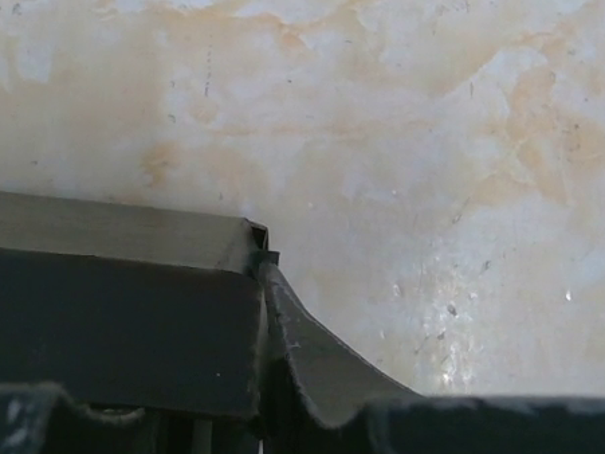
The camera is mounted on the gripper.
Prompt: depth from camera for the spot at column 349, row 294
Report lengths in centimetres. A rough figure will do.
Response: about 19 centimetres

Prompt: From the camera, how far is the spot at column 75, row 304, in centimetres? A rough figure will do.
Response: about 8 centimetres

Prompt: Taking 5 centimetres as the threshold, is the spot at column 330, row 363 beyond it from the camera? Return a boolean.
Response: true

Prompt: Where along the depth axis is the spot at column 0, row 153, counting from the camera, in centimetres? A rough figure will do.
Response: about 18 centimetres

